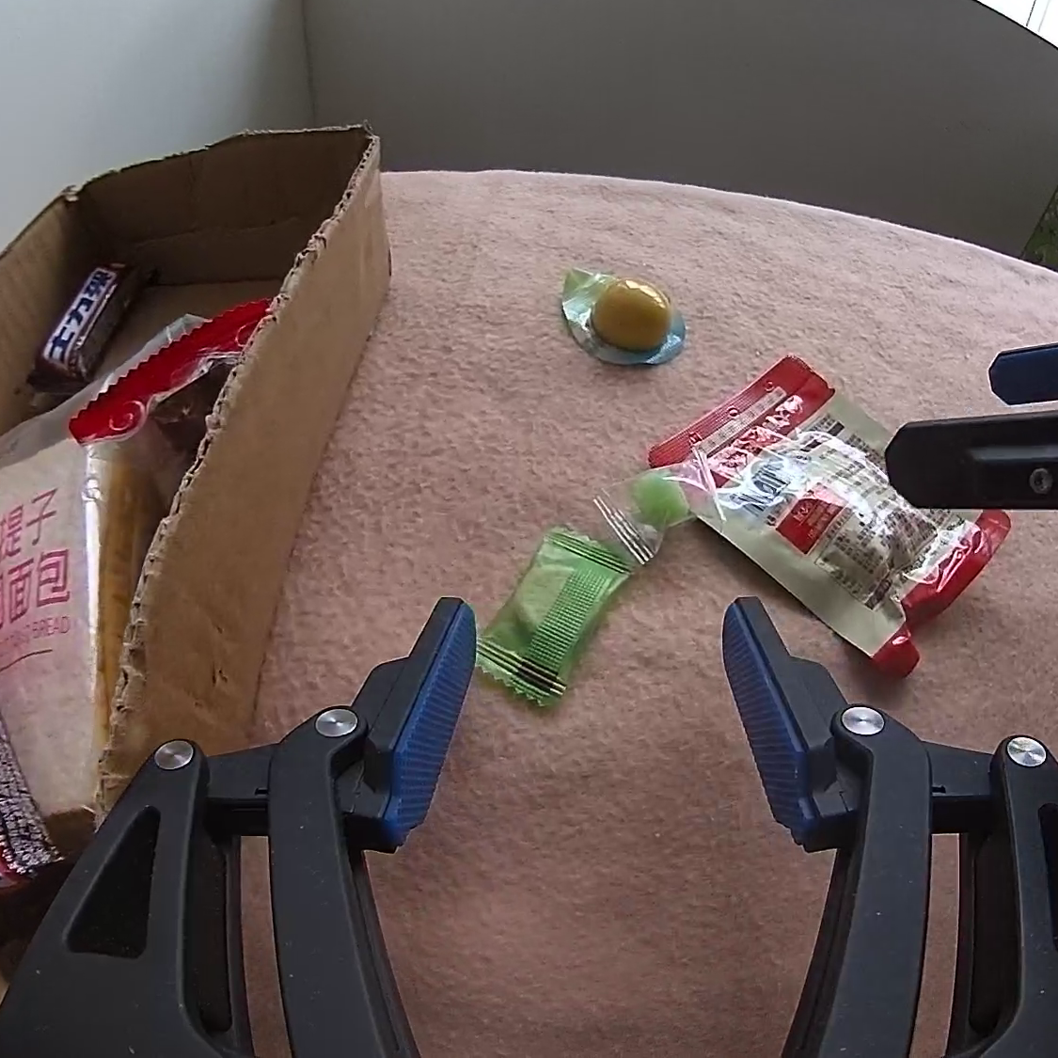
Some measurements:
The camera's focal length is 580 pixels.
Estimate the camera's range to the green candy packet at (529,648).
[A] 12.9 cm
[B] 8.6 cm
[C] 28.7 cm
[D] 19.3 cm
A
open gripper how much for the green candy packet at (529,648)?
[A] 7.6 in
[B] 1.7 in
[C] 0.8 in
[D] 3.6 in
C
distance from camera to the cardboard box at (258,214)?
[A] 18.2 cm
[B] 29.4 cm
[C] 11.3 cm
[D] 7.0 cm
A
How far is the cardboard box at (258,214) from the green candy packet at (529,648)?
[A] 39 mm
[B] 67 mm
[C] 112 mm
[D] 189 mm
D
